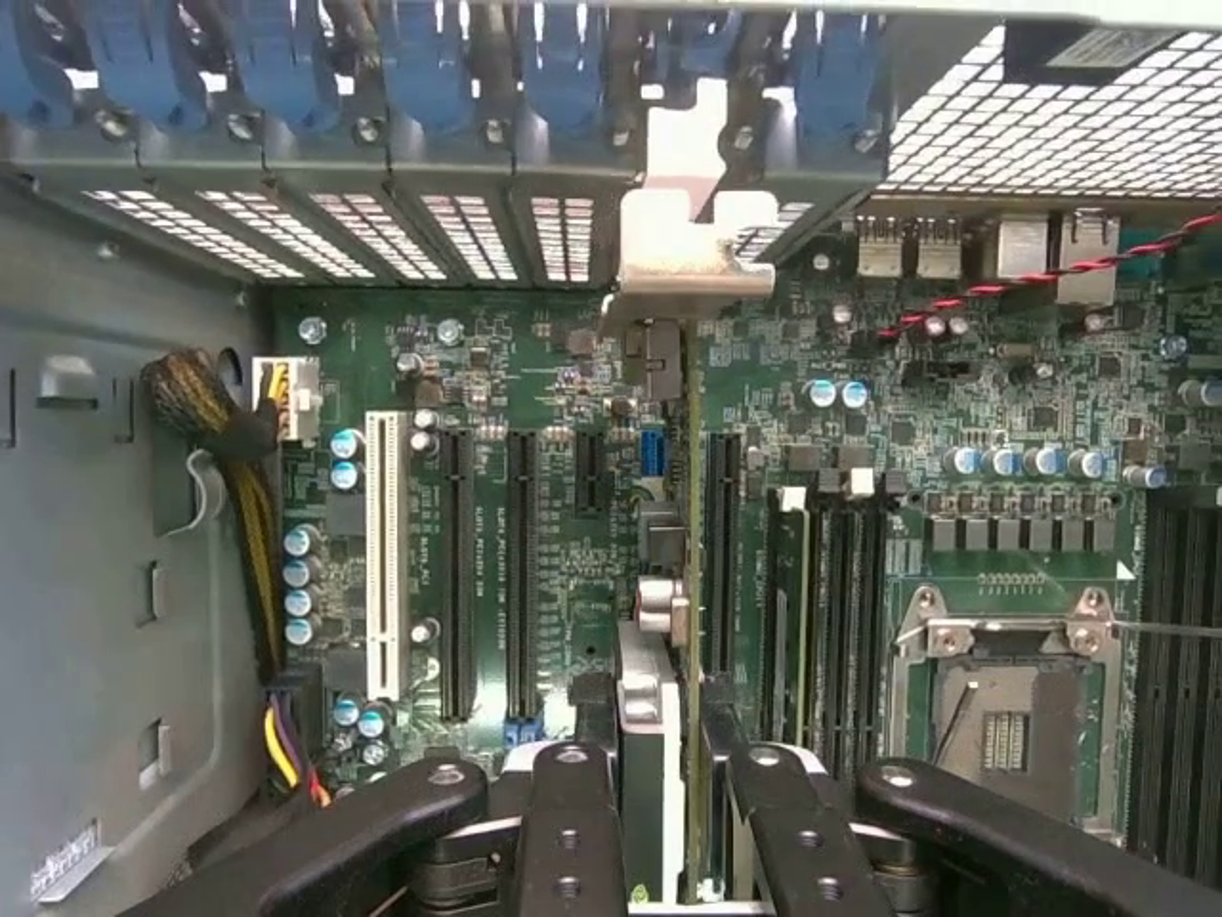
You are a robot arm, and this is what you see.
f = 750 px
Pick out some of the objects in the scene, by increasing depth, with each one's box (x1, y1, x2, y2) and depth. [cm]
- blue plastic clip: [229, 0, 340, 134]; 10.5 cm
- blue plastic clip: [80, 0, 208, 132]; 10.6 cm
- blue plastic clip: [519, 4, 605, 136]; 10.7 cm
- blue plastic clip: [378, 0, 475, 134]; 10.8 cm
- blue plastic clip: [790, 13, 878, 143]; 10.9 cm
- blue plastic clip: [680, 10, 743, 78]; 11.2 cm
- black power cable bundle: [141, 350, 288, 684]; 16.1 cm
- blue plastic clip: [502, 716, 546, 749]; 23.0 cm
- green computer motherboard: [273, 266, 1222, 841]; 23.9 cm

